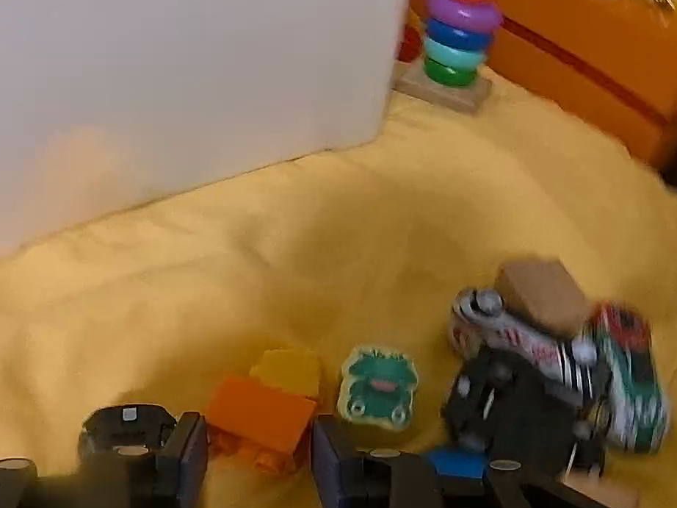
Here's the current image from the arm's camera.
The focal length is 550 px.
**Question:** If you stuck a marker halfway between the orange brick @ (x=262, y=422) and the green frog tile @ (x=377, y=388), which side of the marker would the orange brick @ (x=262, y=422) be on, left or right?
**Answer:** left

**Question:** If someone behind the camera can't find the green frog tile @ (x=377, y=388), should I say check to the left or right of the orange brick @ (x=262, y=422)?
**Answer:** right

